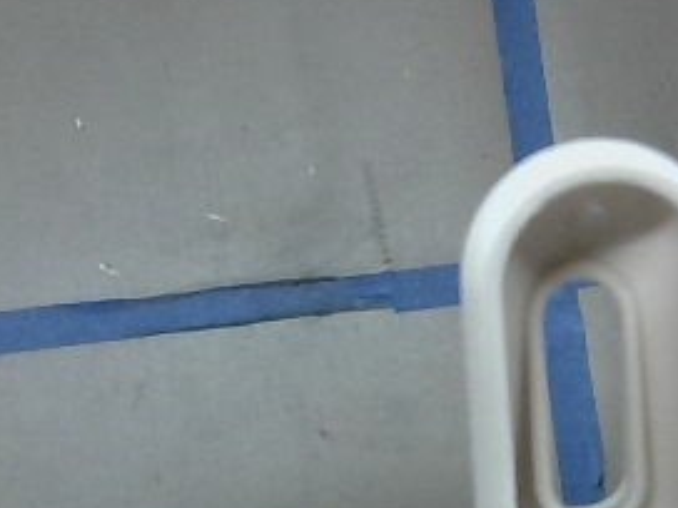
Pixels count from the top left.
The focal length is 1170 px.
Judge whether the surface at 405,75 lies more than 0.6 metres away from the camera. nope
From the camera, how far is the surface at 282,334 (m)? roughly 0.277 metres
How far would I have to move to get from the surface at 220,90 to the surface at 577,369 in a straight line (m)? roughly 0.107 metres
depth of the surface at 220,90
(Unit: m) roughly 0.288 metres
What distance is the surface at 494,51 from the camera at (m)? roughly 0.275 metres
